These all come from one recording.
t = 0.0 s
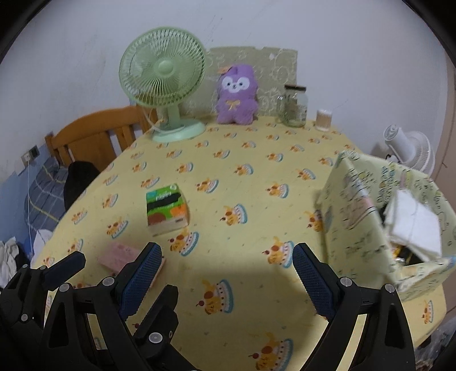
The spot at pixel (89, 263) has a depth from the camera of 0.177 metres.
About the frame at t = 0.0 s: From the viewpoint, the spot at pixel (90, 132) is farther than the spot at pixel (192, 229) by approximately 0.440 metres.
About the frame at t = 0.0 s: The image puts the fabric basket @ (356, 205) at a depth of 0.118 metres.
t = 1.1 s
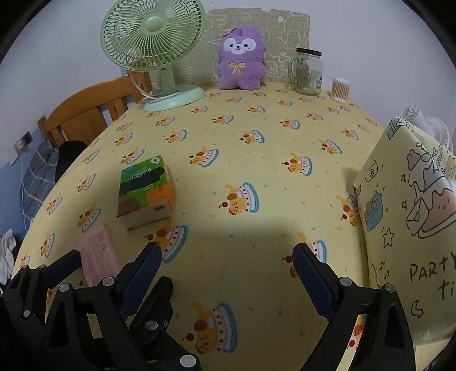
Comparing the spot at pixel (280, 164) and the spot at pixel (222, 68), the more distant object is the spot at pixel (222, 68).
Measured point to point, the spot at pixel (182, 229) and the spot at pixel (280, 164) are 0.130 metres apart.
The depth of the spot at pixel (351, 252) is 0.118 metres.
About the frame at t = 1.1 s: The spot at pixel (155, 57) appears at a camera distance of 0.246 metres.
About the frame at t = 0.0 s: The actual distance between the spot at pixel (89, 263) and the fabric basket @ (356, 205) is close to 0.319 metres.
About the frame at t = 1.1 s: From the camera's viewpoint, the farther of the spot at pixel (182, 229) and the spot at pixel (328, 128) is the spot at pixel (328, 128).
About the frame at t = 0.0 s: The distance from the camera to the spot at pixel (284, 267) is 0.175 metres.
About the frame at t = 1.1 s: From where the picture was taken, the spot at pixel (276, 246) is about 0.131 metres away.
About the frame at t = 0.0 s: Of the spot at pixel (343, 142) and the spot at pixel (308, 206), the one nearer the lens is the spot at pixel (308, 206).
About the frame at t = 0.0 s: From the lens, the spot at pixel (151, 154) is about 0.415 metres away.
